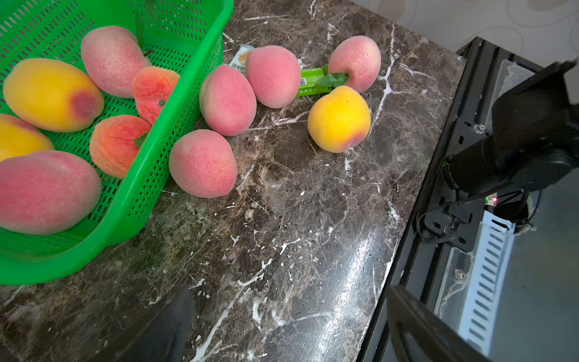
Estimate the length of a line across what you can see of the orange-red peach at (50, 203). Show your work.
Actual size ≈ 7.9 cm
Edge pixels: (50, 150), (50, 233)
Size in pixels = 233 - 150 = 83 px
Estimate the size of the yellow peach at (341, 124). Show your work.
Actual size ≈ 7.2 cm
Edge pixels: (323, 96), (355, 145)
Size in pixels = sqrt((355 - 323)^2 + (145 - 96)^2) = 59 px
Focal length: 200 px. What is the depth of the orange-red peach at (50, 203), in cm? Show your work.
Depth = focal length * actual size / size in pixels = 200 * 7.9 / 83 = 19.0 cm
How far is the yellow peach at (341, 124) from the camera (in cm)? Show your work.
Depth = focal length * actual size / size in pixels = 200 * 7.2 / 59 = 24.4 cm
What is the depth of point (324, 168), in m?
0.30
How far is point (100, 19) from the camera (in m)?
0.32
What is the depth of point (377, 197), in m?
0.29
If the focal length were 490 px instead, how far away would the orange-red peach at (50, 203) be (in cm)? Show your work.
Depth = focal length * actual size / size in pixels = 490 * 7.9 / 83 = 46.6 cm
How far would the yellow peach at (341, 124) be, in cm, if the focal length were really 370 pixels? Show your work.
Depth = focal length * actual size / size in pixels = 370 * 7.2 / 59 = 45.2 cm
